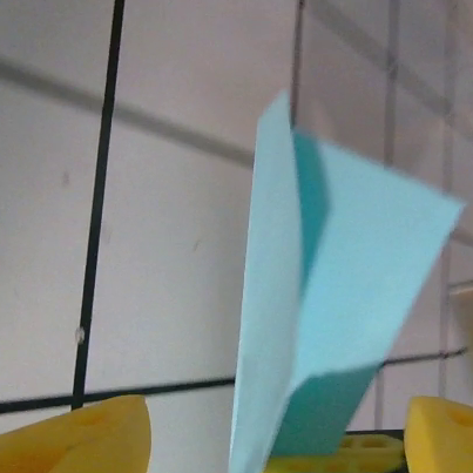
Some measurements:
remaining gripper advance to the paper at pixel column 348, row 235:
73 millimeters
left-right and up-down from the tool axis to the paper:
Right: 25 millimeters, then up: 7 millimeters
